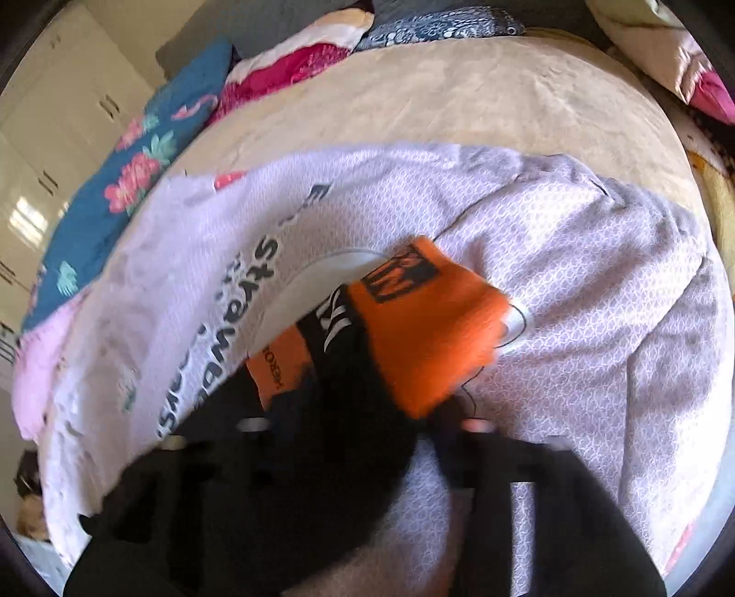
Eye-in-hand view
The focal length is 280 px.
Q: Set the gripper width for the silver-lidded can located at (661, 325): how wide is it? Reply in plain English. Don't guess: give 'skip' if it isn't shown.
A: skip
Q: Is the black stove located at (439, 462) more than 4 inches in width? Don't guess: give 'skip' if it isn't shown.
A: skip
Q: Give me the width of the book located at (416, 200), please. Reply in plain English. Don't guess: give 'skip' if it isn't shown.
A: skip
